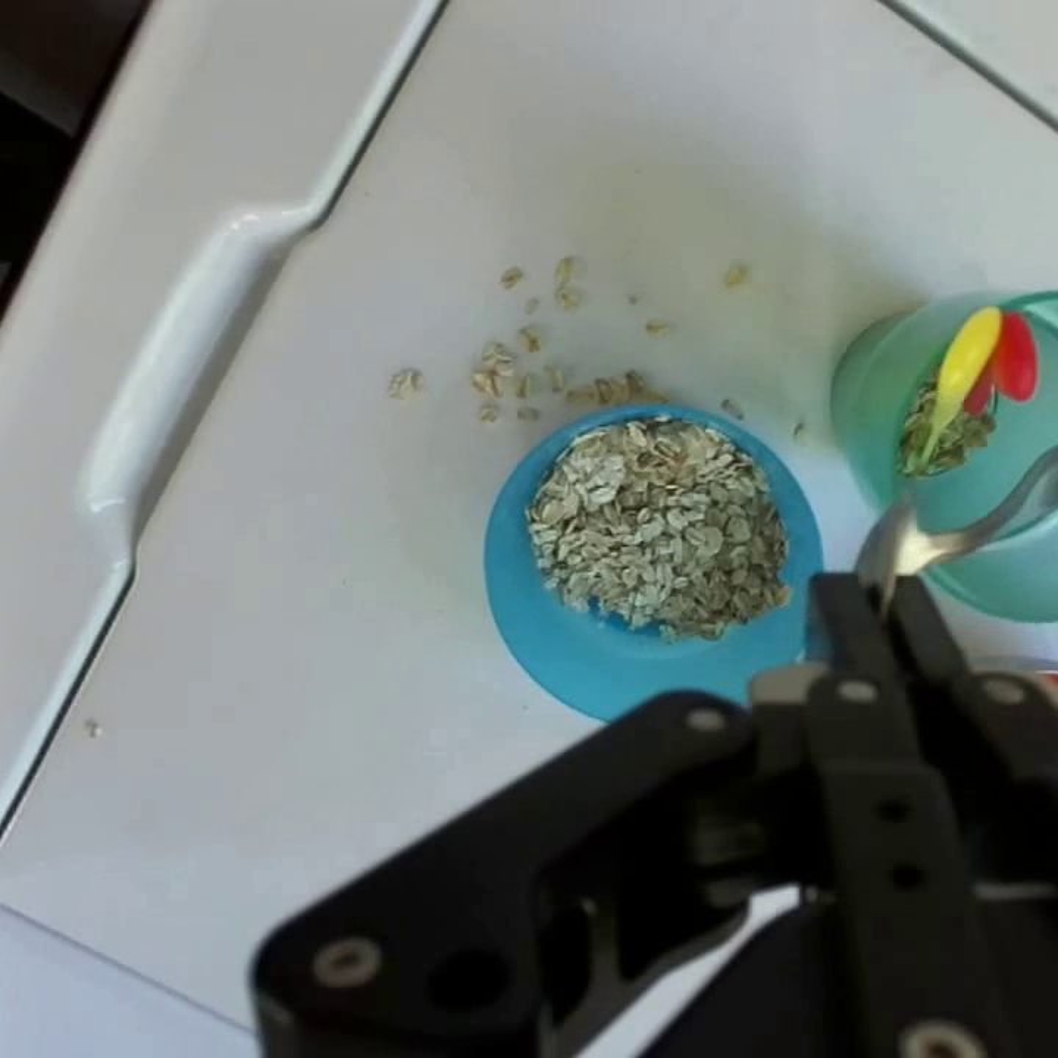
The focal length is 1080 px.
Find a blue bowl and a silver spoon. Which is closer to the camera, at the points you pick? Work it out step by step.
Blue bowl: pixel (603, 666), depth ≈ 41.8 cm
Silver spoon: pixel (889, 563), depth ≈ 17.5 cm
Depths: 17.5 < 41.8
Answer: silver spoon
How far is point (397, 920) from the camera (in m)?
0.090
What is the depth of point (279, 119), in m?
0.388
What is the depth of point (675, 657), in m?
0.426
